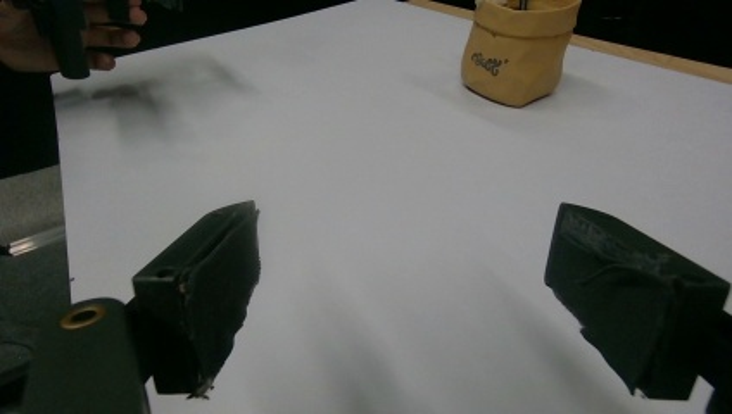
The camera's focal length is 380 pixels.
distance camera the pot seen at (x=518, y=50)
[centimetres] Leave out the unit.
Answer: 28.8
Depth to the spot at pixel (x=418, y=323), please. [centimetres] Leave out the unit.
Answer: 17.3
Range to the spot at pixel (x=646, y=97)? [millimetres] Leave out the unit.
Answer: 317
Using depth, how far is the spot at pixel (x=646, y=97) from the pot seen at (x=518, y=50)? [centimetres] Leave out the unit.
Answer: 12.8
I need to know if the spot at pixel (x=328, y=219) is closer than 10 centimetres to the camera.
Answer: No.
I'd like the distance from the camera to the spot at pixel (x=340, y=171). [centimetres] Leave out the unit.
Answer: 26.8
